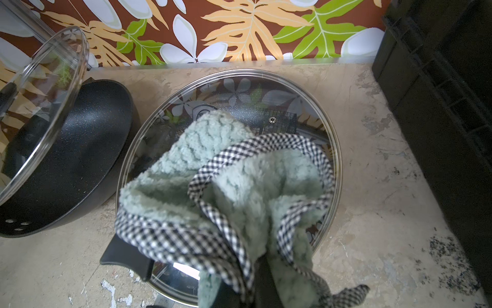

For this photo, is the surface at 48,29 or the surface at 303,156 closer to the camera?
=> The surface at 303,156
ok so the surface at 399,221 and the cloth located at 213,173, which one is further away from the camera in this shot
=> The surface at 399,221
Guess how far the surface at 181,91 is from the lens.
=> 309 mm
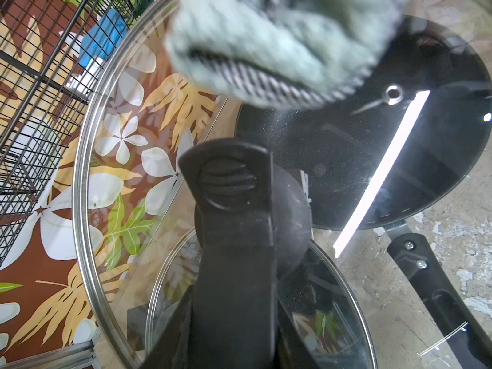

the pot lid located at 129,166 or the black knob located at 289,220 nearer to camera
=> The black knob
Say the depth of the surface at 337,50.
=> 62 mm
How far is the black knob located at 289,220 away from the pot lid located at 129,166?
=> 426 mm
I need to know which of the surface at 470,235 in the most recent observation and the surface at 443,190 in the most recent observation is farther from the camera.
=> The surface at 470,235 in the most recent observation
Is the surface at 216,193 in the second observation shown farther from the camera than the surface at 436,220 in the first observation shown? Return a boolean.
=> False
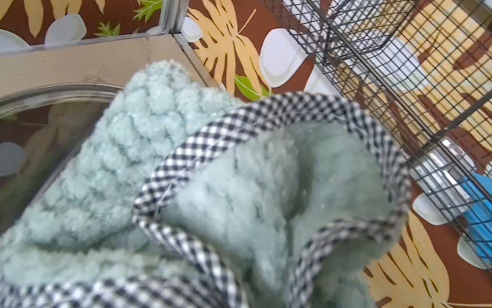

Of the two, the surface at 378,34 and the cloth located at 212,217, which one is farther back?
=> The surface at 378,34
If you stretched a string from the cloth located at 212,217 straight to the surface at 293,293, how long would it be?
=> 26 mm
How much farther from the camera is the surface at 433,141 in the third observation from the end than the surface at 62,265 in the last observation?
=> 148 mm
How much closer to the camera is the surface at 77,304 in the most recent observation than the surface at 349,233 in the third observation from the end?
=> 173 mm
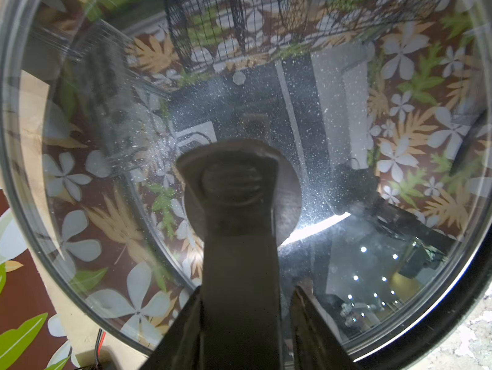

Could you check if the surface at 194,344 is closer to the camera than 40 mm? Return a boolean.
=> False
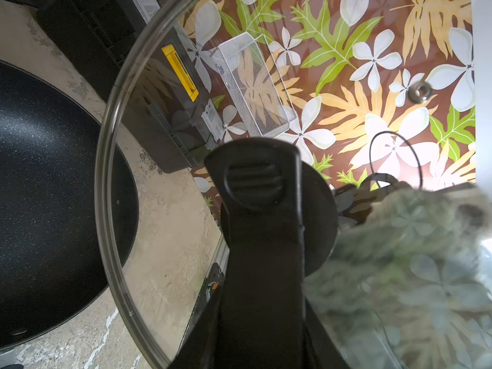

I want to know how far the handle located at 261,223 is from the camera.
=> 85 mm
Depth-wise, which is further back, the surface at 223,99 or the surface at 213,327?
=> The surface at 223,99
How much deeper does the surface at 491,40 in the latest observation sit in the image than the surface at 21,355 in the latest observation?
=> 234 mm
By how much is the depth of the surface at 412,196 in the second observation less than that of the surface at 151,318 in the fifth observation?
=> 216 mm
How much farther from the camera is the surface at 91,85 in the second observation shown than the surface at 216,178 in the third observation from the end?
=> 135 mm
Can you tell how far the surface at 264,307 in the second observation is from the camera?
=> 70 mm
